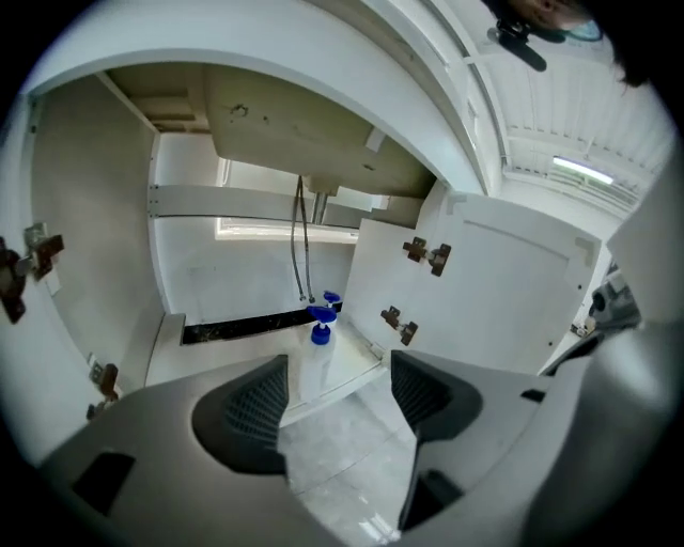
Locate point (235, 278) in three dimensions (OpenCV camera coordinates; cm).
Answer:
(-37.6, 1.4, 51.1)

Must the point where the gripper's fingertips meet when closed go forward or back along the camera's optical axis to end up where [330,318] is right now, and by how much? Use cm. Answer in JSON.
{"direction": "forward", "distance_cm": 12.4}

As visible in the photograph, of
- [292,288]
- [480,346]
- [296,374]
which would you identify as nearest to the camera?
[480,346]

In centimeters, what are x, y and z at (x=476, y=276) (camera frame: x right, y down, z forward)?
(23.2, 0.3, 23.2)

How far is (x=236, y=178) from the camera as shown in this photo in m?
0.46

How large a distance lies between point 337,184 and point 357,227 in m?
0.33

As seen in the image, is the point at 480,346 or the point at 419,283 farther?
the point at 419,283

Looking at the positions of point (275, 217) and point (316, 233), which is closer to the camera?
point (275, 217)

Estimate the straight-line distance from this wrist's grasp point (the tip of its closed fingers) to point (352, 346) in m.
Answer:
0.36

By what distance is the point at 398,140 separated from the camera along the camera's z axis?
0.474 ft

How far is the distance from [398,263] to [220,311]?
63.0 cm

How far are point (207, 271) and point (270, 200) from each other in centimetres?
31.4

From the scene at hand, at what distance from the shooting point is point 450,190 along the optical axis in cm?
24.7

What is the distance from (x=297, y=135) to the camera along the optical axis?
16.6cm

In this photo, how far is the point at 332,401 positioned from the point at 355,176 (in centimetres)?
50.5

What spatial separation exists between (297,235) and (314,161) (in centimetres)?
35.5

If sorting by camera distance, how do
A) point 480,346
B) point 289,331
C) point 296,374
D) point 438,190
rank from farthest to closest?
point 289,331, point 296,374, point 438,190, point 480,346

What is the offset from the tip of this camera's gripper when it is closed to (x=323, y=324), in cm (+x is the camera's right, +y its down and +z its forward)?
(-3.7, 2.4, 13.2)

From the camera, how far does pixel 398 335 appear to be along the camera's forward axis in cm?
36.5

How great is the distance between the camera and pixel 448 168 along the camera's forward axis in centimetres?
20.7

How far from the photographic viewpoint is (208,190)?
336 mm

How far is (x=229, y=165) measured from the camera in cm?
42.1

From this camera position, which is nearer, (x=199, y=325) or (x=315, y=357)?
(x=315, y=357)

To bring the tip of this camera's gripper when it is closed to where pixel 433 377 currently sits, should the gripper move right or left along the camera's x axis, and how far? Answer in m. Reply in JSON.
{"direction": "right", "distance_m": 0.027}

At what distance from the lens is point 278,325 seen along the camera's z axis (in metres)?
0.69

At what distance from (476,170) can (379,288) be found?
392 mm

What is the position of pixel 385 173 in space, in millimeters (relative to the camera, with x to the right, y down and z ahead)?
(82, -190, 270)
